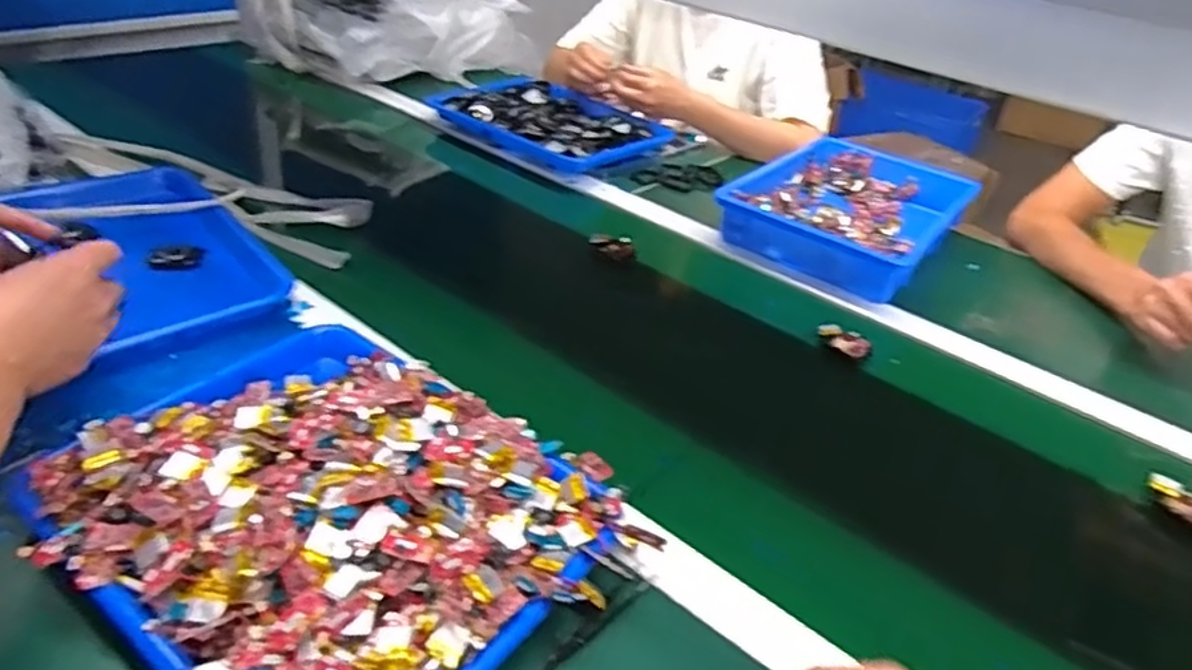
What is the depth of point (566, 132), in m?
1.191
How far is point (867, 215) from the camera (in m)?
1.018
